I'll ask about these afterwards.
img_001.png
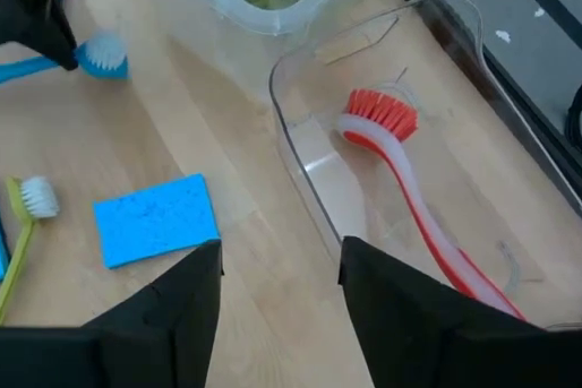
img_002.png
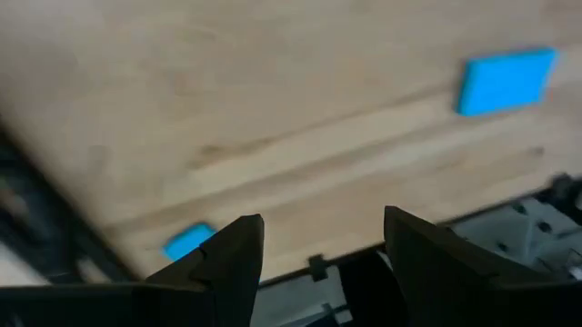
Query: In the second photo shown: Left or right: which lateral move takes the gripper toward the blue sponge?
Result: Right
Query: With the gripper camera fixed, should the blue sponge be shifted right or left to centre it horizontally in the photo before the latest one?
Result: Right
